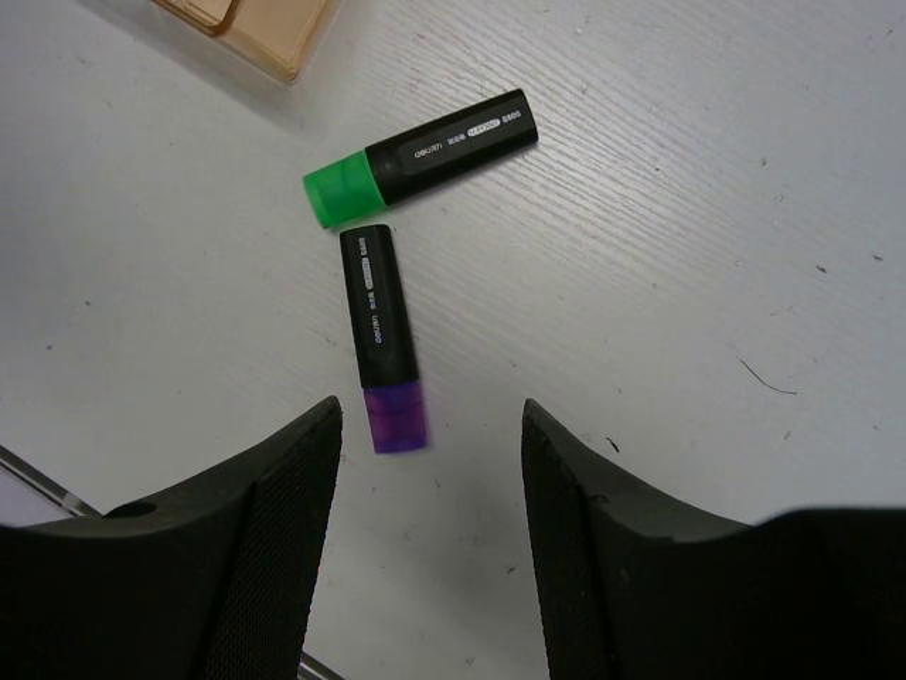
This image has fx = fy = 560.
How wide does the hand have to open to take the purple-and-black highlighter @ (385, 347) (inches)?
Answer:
My estimate is 1.0 inches.
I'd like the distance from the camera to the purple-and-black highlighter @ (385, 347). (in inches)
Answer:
The camera is 9.9 inches from the purple-and-black highlighter @ (385, 347).
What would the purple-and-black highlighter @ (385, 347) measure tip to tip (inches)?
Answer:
Approximately 4.1 inches.
